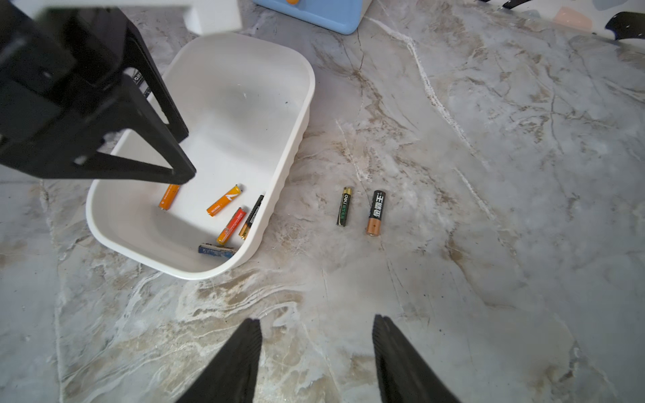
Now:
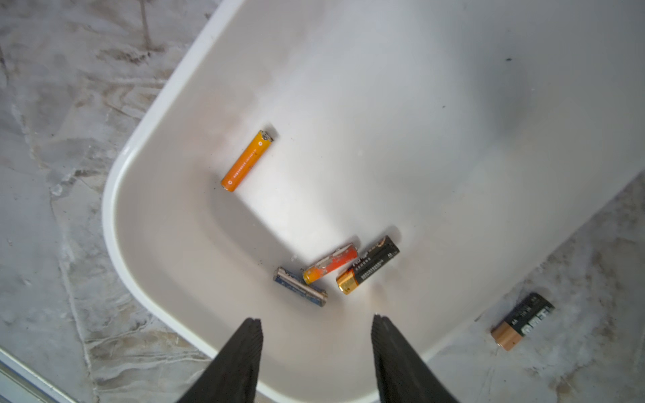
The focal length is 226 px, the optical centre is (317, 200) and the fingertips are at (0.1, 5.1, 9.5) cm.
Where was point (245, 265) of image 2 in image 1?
[180, 250]
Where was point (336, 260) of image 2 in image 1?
[233, 220]
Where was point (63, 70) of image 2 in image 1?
[78, 191]
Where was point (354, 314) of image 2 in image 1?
[250, 246]
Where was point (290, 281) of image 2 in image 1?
[209, 247]
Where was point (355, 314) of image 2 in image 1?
[250, 246]
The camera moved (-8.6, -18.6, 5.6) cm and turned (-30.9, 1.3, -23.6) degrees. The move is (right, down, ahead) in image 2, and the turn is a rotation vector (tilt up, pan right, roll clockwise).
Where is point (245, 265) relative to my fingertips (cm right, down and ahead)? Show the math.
Match in image 1: (180, 250)
Lens distortion: small
Corrected for the turn = (180, 250) rotated by (30.9, -1.3, 23.6) degrees = (176, 58)
Disparity in y = 58 − 265 = -207 px
Pixels from centre = 58 − 200 = -142 px
Depth = (focal length × move down − pixels from centre × move ahead) ÷ disparity = (226 × (-18.6) − (-142) × 5.6) ÷ (-207) = (-4203.6 − (-795.2)) ÷ (-207) = -3408.4 ÷ (-207) = 16.5 cm
Right of the camera ≈ -5.3 cm
Down from the camera ≈ 4.4 cm
From the fingertips = (right, down, depth) − fingertips = (-5.3, 4.4, 16.5) − (0.1, 5.1, 9.5) = (-5.4, -0.7, 7.0) cm
Between the fingers? no
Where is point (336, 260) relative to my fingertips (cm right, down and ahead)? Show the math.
Match in image 1: (233, 220)
Lens distortion: small
Corrected for the turn = (233, 220) rotated by (30.9, -1.3, 23.6) degrees = (241, 49)
Disparity in y = 49 − 260 = -211 px
Pixels from centre = 49 − 200 = -151 px
Depth = (focal length × move down − pixels from centre × move ahead) ÷ disparity = (226 × (-18.6) − (-151) × 5.6) ÷ (-211) = (-4203.6 − (-845.6)) ÷ (-211) = -3358 ÷ (-211) = 15.9 cm
Right of the camera ≈ 1.3 cm
Down from the camera ≈ 3.9 cm
From the fingertips = (right, down, depth) − fingertips = (1.3, 3.9, 15.9) − (0.1, 5.1, 9.5) = (1.2, -1.2, 6.4) cm
Between the fingers? no
